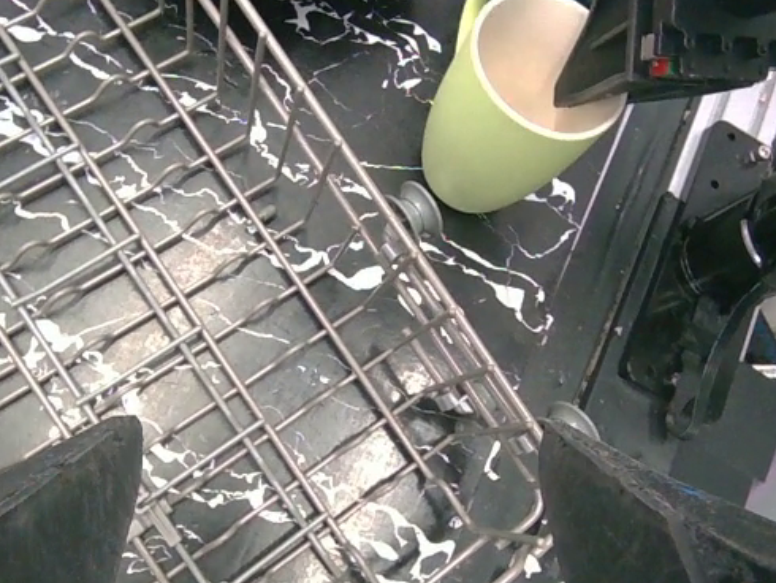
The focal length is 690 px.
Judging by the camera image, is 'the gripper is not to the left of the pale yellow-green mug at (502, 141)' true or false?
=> False.
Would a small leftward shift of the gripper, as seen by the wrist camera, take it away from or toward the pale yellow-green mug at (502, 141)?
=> Away from.
